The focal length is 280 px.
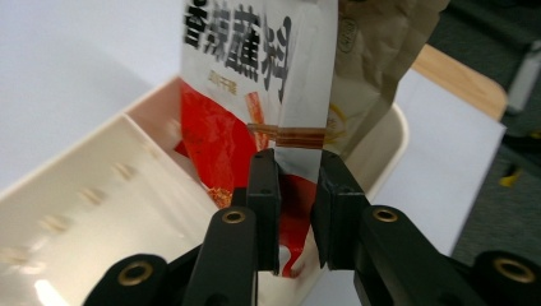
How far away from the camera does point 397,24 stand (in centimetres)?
11.0

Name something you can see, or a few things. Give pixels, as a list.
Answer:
- red packet (255, 77)

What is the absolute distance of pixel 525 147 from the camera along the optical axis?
105.2 cm

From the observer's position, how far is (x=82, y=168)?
0.170m

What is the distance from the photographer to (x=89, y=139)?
0.162 m

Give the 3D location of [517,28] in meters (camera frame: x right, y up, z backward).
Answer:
(1.285, 0.651, -1.431)

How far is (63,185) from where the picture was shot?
0.166 m

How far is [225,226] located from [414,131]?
0.238m

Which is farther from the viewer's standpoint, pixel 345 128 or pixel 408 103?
pixel 408 103

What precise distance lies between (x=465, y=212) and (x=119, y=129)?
267 millimetres

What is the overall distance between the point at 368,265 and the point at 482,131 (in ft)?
0.872

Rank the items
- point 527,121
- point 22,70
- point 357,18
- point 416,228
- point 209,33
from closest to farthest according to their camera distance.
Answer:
point 416,228
point 357,18
point 209,33
point 22,70
point 527,121

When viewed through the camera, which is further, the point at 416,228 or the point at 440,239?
the point at 440,239

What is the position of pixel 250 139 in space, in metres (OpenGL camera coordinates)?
(-0.009, 0.007, -0.137)

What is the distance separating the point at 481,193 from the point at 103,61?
1.194 meters

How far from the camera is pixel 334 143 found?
15.4 cm

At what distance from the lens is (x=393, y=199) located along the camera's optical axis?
0.223 m

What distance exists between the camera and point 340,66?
12.8 centimetres
